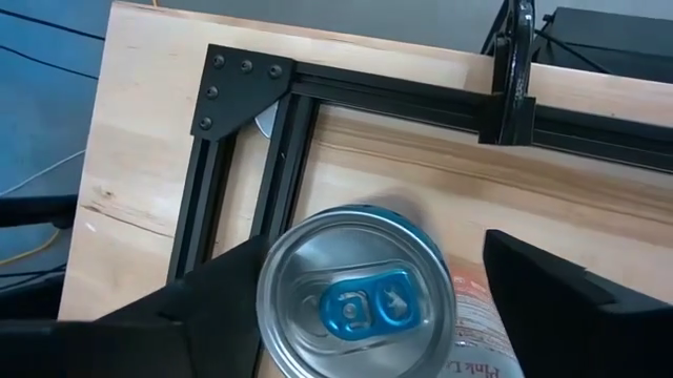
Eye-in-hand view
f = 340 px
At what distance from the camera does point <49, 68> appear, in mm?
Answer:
Approx. 1417 millimeters
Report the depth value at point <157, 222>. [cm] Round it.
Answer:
Approx. 26 centimeters
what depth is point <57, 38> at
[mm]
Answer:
Approx. 1402 millimeters
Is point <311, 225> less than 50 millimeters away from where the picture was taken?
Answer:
No
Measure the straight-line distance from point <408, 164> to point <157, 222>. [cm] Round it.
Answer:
Approx. 19 centimeters
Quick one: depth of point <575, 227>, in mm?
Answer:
Approx. 190 millimeters
